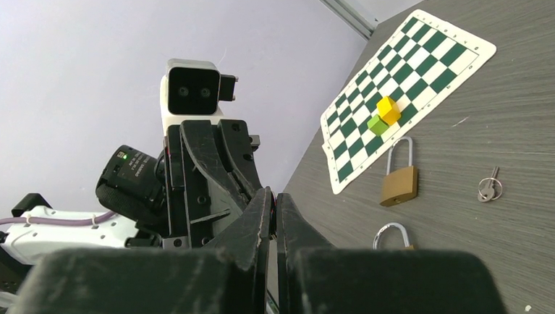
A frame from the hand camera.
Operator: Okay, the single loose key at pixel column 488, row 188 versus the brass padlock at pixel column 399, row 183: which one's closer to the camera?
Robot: the single loose key
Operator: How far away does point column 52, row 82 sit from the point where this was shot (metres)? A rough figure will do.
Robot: roughly 0.67 metres
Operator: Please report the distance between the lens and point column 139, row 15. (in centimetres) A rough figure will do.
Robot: roughly 72 centimetres
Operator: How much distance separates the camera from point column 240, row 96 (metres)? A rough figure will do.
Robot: roughly 0.81 metres
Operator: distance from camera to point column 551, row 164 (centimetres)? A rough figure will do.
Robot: roughly 29 centimetres
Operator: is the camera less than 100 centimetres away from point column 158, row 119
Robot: yes
